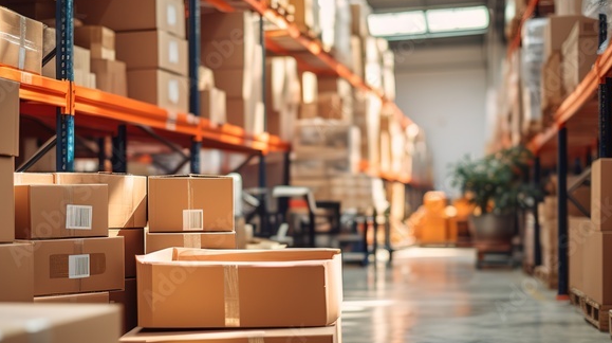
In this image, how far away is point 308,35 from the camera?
1259 centimetres

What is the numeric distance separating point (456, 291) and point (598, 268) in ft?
10.9

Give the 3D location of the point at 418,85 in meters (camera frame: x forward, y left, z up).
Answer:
(29.01, -3.94, 3.02)

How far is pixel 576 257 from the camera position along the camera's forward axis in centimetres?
798

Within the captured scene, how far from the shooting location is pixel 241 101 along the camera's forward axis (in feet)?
32.8

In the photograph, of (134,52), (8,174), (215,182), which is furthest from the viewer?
(134,52)

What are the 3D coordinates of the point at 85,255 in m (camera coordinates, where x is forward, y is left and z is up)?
(4.72, 1.27, -0.48)

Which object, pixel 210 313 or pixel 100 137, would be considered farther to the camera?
pixel 100 137

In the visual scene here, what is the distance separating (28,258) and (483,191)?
1084 centimetres

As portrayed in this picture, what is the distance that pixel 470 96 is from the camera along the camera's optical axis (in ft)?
93.4

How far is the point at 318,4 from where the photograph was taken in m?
13.2

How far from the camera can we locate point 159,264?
13.1ft

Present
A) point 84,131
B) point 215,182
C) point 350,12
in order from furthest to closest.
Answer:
point 350,12 → point 84,131 → point 215,182

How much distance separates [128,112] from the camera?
712cm

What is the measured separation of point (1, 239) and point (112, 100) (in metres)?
3.14

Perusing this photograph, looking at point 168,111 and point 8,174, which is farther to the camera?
point 168,111

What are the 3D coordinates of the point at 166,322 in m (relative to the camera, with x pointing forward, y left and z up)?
(4.06, 0.69, -0.75)

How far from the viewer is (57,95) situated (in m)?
6.13

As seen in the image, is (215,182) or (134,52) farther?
(134,52)

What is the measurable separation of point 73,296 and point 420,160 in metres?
20.6

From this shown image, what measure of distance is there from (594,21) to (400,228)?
40.4 ft

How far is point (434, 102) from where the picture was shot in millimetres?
28862

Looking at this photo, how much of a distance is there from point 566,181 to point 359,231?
22.4ft
